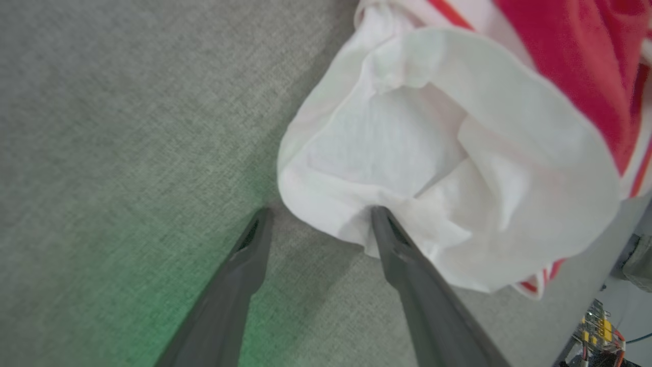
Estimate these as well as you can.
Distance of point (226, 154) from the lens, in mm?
83 millimeters
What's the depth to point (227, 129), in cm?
8.3 centimeters
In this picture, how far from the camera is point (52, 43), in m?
0.074 meters
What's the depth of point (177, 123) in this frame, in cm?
8.0 centimeters
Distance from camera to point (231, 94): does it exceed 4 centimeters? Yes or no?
yes
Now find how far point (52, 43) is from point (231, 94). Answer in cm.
5.8 centimeters
